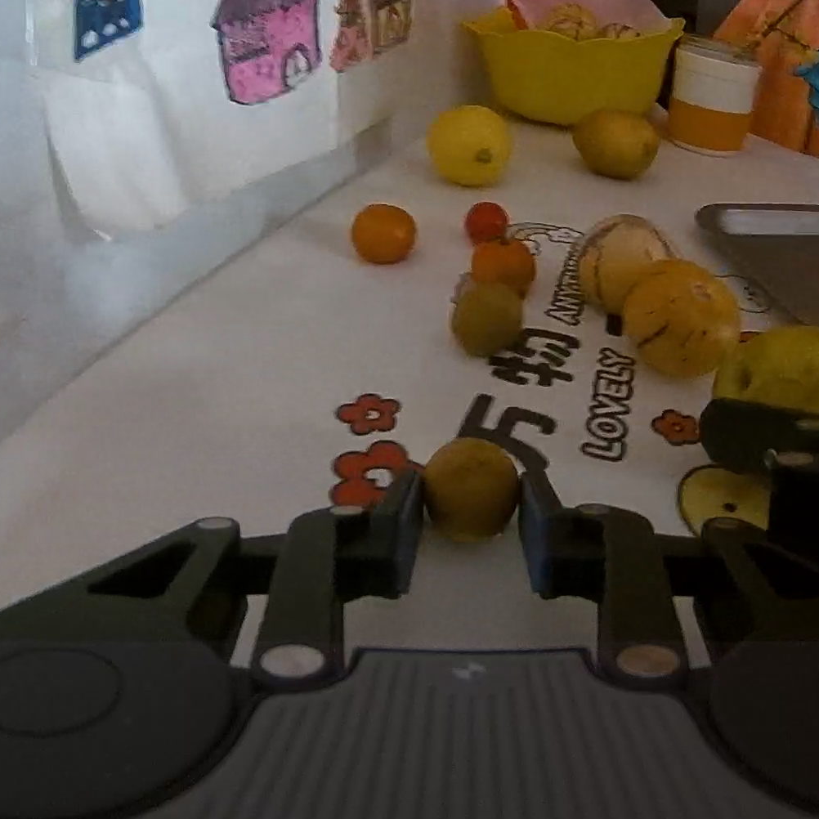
Horizontal move in the image needed to bring the yellow bowl at column 557, row 78 to the small orange fruit at column 381, row 230: left.
The side of the image the brownish-yellow fruit at column 680, row 315 must move toward to reach the small brownish-green round fruit at column 472, row 481 is the left.
Pushing the small brownish-green round fruit at column 472, row 481 to the brownish-yellow fruit at column 680, row 315 moves it, in depth from the camera, farther
the depth move for the brownish-yellow fruit at column 680, row 315 to reach the yellow bowl at column 557, row 78, relative to the camera, is farther
Judged by distance to the camera, the small orange fruit at column 381, row 230 versus the yellow bowl at column 557, row 78 is closer.
The way the yellow bowl at column 557, row 78 must go, vertically in the frame, to land at the small orange fruit at column 381, row 230 is down.
